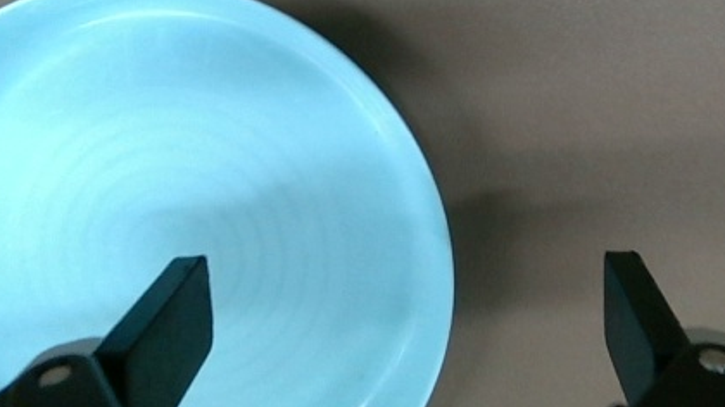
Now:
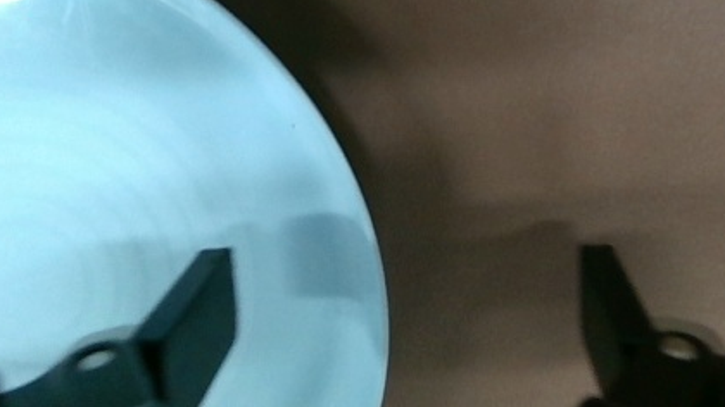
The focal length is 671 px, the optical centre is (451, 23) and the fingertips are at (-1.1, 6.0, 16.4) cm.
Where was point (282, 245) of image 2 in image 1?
[367, 217]
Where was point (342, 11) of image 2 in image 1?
[409, 42]
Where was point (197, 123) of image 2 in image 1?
[302, 127]
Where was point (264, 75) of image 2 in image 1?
[357, 91]
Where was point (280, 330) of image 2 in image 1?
[365, 284]
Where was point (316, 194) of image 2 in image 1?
[396, 179]
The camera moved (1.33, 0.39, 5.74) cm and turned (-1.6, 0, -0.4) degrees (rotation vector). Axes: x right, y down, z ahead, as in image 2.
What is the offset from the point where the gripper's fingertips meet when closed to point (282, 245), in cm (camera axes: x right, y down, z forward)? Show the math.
Same point in image 1: (367, 217)
Lens distortion: small
Corrected for the turn = (367, 217) rotated by (1.6, 0, 0.4) degrees = (366, 196)
Parallax in x = 366 − 282 = 84 px
Pixels from centre = 366 − 451 = -85 px
Depth = (focal length × move right − pixels from centre × move ahead) ÷ parallax = (671 × 1.33 − (-85) × 5.74) ÷ 84 = (892.43 − (-487.9)) ÷ 84 = 1380.33 ÷ 84 = 16.4 cm
Right of the camera = (x − centre x) × depth ÷ focal length = (282 − 451) × 16.4 ÷ 671 = -4.1 cm
Down from the camera = (y − centre y) × depth ÷ focal length = (245 − 23) × 16.4 ÷ 671 = 5.4 cm
From the fingertips = (right, down, depth) − fingertips = (-4.1, 5.4, 16.4) − (-1.1, 6.0, 16.4) = (-3.0, -0.6, 0.0) cm
Between the fingers? maybe
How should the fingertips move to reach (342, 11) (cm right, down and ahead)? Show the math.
Same point in image 1: (409, 42)
Lens distortion: small
Corrected for the turn = (409, 42) rotated by (1.6, 0, 0.4) degrees = (409, 23)
Parallax in x = 409 − 342 = 67 px
Pixels from centre = 409 − 451 = -42 px
Depth = (focal length × move right − pixels from centre × move ahead) ÷ parallax = (671 × 1.33 − (-42) × 5.74) ÷ 67 = (892.43 − (-241.08)) ÷ 67 = 1133.51 ÷ 67 = 16.9 cm
Right of the camera = (x − centre x) × depth ÷ focal length = (342 − 451) × 16.9 ÷ 671 = -2.7 cm
Down from the camera = (y − centre y) × depth ÷ focal length = (11 − 23) × 16.9 ÷ 671 = -0.3 cm
From the fingertips = (right, down, depth) − fingertips = (-2.7, -0.3, 16.9) − (-1.1, 6.0, 16.4) = (-1.6, -6.3, 0.5) cm
Between the fingers? no
